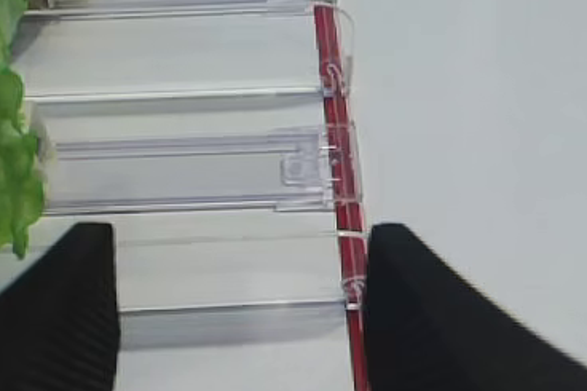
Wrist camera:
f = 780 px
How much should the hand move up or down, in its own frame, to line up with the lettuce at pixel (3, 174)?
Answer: 44 mm down
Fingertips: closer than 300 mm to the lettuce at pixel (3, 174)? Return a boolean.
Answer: True
